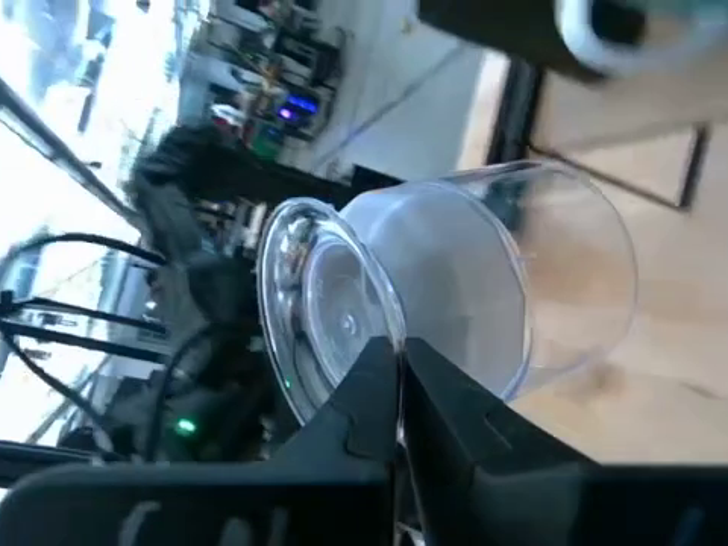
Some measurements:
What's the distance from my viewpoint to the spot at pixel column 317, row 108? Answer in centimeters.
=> 492.4
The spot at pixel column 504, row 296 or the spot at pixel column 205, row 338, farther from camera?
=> spot at pixel column 205, row 338
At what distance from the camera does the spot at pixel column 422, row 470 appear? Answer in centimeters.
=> 8.5
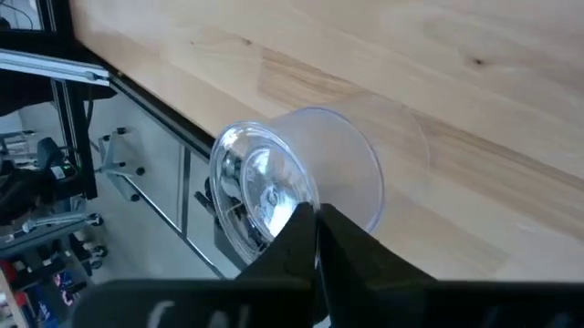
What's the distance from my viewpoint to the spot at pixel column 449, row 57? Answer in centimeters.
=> 13.5
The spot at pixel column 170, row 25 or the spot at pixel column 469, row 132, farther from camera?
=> spot at pixel column 170, row 25
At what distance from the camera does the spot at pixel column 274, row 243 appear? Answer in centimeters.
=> 7.2
